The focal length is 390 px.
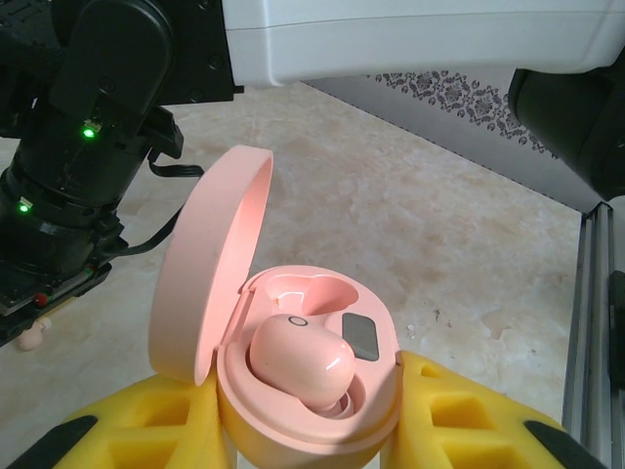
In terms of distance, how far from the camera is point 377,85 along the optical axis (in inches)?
30.75

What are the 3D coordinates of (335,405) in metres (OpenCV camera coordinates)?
(0.006, 0.032, 0.074)

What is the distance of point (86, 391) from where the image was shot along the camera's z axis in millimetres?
267

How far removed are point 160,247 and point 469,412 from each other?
1.170ft

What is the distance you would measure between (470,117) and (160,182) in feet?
1.855

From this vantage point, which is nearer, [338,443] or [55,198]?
[338,443]

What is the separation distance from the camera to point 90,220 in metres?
0.214

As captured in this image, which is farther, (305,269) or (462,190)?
(462,190)

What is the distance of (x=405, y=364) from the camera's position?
0.081m

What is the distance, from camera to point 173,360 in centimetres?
6.8

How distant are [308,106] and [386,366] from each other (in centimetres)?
67.6

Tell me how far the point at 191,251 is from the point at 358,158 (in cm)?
55.3

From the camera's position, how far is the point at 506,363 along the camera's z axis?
14.17 inches

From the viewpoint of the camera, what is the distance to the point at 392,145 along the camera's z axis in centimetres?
65.6

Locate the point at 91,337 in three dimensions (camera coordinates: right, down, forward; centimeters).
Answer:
(-16.7, 7.8, 29.6)

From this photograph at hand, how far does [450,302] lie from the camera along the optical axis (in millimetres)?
405

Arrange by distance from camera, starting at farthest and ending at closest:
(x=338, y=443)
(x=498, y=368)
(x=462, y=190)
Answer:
1. (x=462, y=190)
2. (x=498, y=368)
3. (x=338, y=443)

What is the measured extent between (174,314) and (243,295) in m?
0.029

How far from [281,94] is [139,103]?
60.5 cm

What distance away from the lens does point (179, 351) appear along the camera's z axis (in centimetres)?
6.8

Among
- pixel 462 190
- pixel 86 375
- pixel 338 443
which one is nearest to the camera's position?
pixel 338 443

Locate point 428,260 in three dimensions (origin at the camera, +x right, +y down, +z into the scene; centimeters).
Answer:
(14.3, 2.7, 44.9)

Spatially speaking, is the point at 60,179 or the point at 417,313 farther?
the point at 417,313
